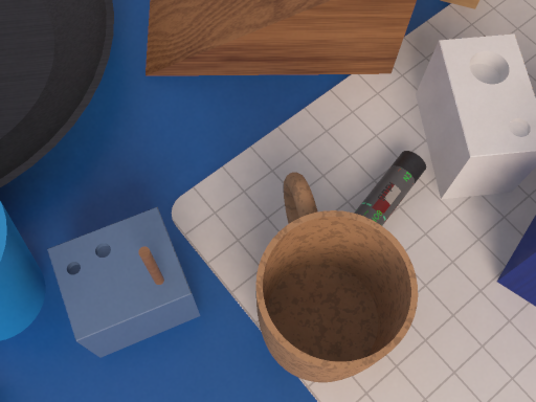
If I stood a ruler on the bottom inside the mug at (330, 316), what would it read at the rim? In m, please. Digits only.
0.07
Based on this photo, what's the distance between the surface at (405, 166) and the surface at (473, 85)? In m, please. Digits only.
0.06
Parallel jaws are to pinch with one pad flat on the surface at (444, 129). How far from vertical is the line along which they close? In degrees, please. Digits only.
90
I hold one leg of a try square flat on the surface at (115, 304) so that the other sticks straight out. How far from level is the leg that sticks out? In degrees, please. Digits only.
90
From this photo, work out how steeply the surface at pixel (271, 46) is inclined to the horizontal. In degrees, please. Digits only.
90
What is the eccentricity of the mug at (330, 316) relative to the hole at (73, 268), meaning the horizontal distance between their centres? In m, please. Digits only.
0.13
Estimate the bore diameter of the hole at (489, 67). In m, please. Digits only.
0.02
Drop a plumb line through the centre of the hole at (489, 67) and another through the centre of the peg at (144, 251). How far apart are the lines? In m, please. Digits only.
0.22
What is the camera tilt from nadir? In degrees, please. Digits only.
23
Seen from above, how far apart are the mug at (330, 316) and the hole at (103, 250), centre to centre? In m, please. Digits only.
0.12
